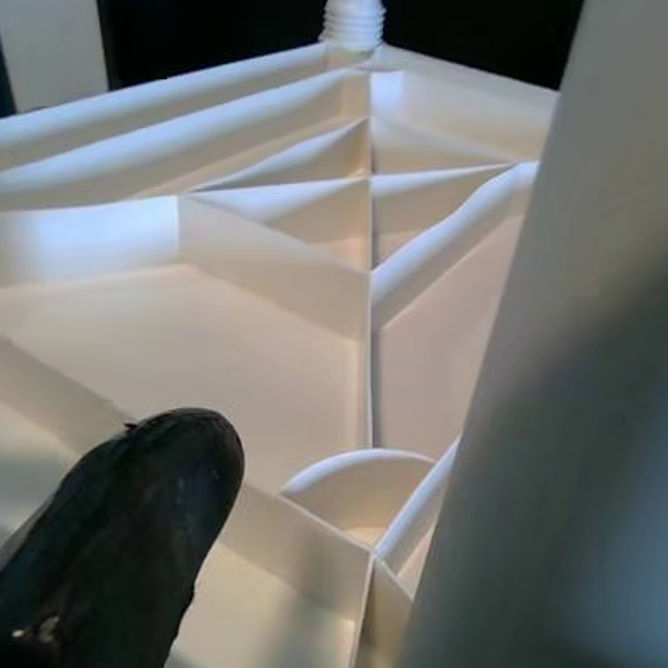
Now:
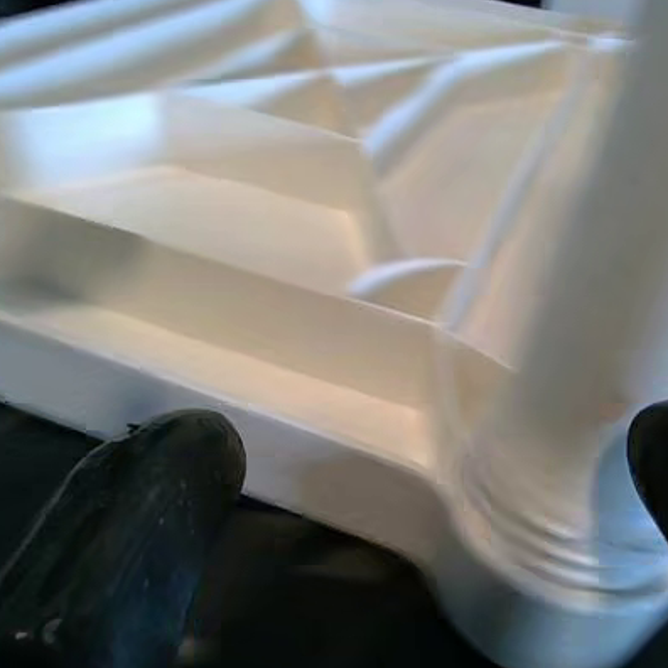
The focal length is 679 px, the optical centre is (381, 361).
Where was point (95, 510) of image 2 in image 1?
on the gripper
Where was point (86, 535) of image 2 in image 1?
on the gripper
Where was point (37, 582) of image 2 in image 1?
on the gripper
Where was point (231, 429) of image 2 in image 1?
on the gripper
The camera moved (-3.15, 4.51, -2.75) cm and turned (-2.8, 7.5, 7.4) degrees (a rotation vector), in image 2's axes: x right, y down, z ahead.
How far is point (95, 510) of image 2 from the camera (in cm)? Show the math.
In image 1: it moves with the camera, so can't triangulate
Estimated depth ≈ 6.6 cm
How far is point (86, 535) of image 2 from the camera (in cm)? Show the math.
In image 1: it moves with the camera, so can't triangulate
Estimated depth ≈ 6.3 cm
